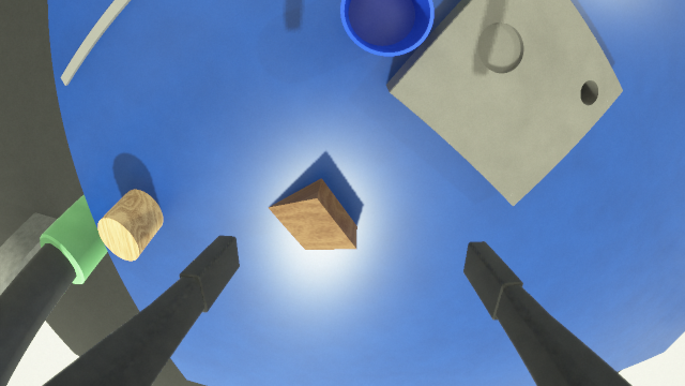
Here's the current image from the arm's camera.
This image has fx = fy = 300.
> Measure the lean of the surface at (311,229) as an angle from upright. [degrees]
63
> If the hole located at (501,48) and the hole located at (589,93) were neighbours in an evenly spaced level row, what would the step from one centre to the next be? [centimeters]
7.5
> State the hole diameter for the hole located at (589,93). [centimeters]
1.7
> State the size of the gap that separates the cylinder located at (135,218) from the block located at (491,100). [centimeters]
21.4
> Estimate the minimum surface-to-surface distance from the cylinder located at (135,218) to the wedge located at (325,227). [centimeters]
10.6
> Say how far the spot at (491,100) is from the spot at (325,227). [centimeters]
13.7
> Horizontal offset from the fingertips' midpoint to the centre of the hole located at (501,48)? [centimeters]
11.4
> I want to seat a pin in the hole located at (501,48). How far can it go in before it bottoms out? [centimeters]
0.4
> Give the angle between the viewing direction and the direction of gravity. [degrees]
32
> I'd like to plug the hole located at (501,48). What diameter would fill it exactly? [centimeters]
3.0
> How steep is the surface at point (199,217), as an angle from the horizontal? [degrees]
0
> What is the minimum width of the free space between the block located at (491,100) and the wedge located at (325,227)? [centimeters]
7.8
